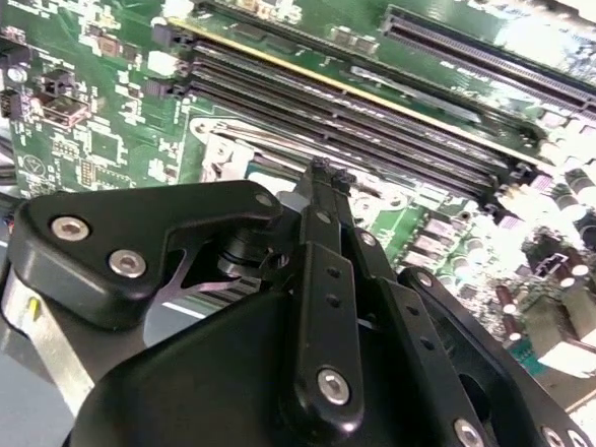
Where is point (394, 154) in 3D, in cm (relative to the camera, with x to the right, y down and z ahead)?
(4.0, -2.9, 16.9)

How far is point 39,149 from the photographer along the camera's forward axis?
203 millimetres

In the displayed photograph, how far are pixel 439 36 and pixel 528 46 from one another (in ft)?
0.110

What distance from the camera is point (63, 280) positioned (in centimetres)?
6.7

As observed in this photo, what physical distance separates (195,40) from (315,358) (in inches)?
5.01

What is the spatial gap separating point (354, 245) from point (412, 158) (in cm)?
6.8

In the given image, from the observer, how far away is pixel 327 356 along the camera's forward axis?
0.068 m

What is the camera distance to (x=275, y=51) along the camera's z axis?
129 mm

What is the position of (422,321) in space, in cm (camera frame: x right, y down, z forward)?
(2.8, 2.2, 9.0)

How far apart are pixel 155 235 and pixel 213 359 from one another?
2.9 cm

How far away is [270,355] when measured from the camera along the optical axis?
72mm

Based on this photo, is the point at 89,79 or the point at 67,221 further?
the point at 89,79

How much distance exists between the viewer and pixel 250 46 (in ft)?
0.411

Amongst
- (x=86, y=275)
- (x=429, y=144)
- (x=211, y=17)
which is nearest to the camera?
(x=86, y=275)

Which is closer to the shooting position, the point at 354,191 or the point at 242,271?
the point at 242,271

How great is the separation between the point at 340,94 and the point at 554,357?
0.153m

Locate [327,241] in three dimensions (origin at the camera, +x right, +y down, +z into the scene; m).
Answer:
(0.008, 0.005, 0.110)

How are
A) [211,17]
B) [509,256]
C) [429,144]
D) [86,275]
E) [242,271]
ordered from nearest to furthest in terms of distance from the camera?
[86,275] < [242,271] < [211,17] < [429,144] < [509,256]

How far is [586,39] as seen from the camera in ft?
0.444

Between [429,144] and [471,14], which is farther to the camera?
[429,144]

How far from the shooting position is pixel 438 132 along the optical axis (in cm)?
15.8

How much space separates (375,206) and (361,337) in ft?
0.342

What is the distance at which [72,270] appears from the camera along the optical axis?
0.215 ft
